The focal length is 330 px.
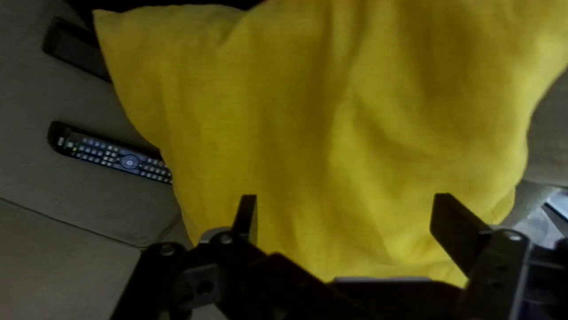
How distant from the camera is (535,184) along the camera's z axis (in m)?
0.433

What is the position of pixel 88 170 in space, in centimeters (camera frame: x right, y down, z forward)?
(-32.9, 1.8, 55.4)

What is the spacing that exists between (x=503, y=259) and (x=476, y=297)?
26 millimetres

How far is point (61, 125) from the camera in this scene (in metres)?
0.496

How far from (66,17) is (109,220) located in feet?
1.186

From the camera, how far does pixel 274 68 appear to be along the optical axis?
24.4 cm

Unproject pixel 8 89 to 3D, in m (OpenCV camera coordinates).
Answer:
(-0.382, -0.098, 0.458)

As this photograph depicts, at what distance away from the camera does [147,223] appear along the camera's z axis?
662 millimetres

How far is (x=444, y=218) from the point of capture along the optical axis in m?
0.149

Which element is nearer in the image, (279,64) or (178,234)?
(279,64)

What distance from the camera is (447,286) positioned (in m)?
0.091

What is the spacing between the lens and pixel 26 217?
1.946ft

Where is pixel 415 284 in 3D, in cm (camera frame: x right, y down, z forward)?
(3.8, 3.6, 9.5)

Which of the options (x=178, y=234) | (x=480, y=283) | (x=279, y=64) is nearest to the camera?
(x=480, y=283)

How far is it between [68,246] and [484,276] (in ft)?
2.505

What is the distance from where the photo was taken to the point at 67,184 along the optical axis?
0.558 m

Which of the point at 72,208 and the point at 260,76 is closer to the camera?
the point at 260,76

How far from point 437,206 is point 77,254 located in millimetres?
742

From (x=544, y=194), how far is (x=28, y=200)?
0.796 meters

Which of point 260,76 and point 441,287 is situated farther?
point 260,76

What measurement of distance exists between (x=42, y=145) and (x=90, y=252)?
278mm

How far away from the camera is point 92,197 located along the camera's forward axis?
585mm

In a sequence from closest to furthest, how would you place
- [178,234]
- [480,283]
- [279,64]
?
[480,283]
[279,64]
[178,234]
